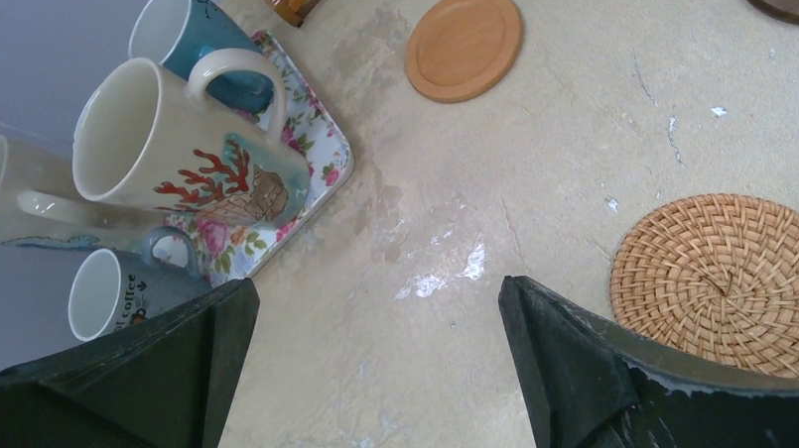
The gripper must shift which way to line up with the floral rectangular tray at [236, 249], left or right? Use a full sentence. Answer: In the photo, the floral rectangular tray at [236, 249] is found to the left of the gripper.
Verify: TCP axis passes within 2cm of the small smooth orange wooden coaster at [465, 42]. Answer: no
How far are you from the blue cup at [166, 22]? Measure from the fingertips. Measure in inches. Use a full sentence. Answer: The distance from the fingertips to the blue cup at [166, 22] is 13.3in.
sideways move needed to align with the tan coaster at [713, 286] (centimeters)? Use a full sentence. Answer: Laterally, the tan coaster at [713, 286] lies away from the gripper tips by 15.6cm to the right.
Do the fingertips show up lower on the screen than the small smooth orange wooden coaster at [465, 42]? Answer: Yes.
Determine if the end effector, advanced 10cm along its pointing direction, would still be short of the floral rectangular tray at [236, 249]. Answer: yes
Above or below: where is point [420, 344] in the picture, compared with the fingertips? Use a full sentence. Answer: Point [420, 344] appears below the fingertips in the picture.
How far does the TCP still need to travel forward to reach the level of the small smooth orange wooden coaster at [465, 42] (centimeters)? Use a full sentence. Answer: The forward distance from the fingertips along the approach axis to the small smooth orange wooden coaster at [465, 42] is 21.8cm.
